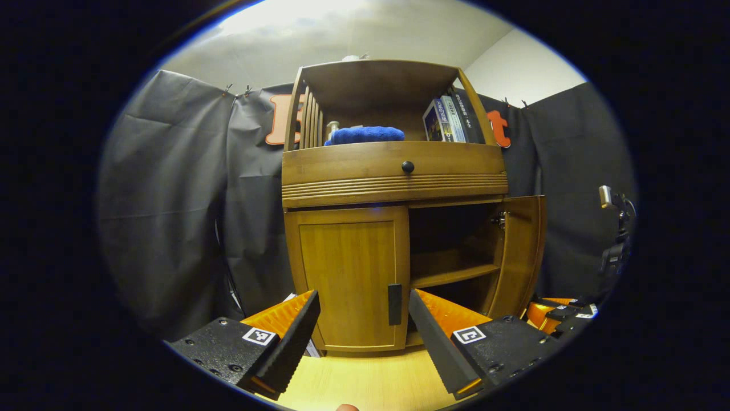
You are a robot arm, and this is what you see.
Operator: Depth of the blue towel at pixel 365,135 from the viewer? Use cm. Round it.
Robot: 39 cm.
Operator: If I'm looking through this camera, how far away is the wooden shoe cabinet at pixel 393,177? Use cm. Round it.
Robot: 36 cm.
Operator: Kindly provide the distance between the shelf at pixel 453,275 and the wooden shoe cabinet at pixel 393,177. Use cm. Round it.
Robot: 31 cm.
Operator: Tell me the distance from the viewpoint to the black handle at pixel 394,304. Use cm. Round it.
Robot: 36 cm.
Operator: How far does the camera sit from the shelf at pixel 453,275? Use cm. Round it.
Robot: 39 cm.
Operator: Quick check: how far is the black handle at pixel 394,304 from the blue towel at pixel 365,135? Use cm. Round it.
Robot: 44 cm.
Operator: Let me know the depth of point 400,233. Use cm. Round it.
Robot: 37 cm.
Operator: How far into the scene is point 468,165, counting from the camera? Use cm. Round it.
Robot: 35 cm.
